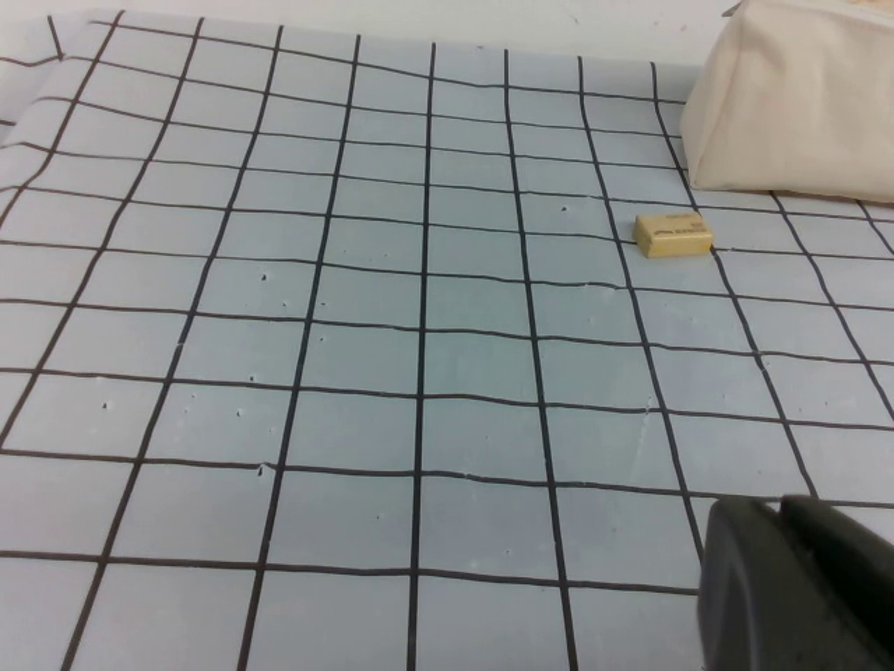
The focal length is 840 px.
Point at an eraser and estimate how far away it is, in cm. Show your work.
Pixel: (673, 232)
Edges: (633, 237), (711, 233)
Apparent size = √((711 - 633)² + (237 - 233)²) = 78 px
Physical size ≈ 3.7 cm
Depth = focal length × physical size / apparent size = 840 × 3.7 / 78 = 39.8 cm
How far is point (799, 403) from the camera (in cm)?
34.7
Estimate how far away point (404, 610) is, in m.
0.261
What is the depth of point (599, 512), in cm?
29.6
